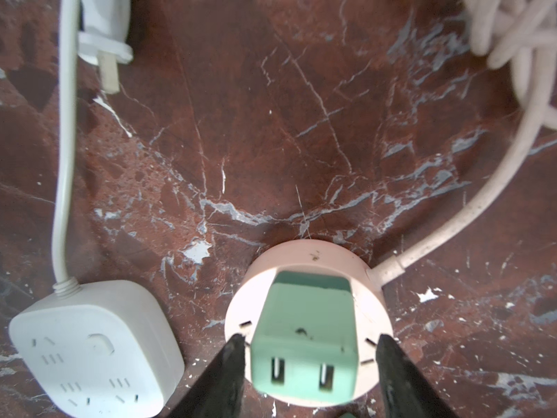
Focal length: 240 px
Operator: Which side of the image would the plug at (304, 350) move toward on its way to the white power strip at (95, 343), the left or the right?
Robot: Left
Operator: Is the plug at a larger or smaller distance from the camera than the white power strip? Say farther or closer.
Robot: Closer
